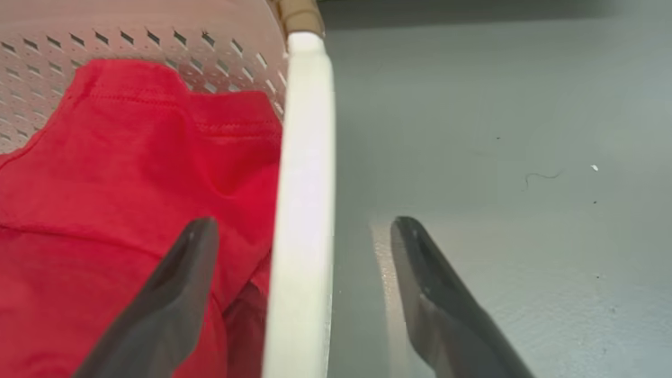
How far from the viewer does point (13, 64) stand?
224mm

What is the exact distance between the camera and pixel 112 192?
164mm

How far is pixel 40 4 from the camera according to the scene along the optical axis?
19.8cm

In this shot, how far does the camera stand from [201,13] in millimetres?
189

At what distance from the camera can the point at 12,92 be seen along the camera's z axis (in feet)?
0.773
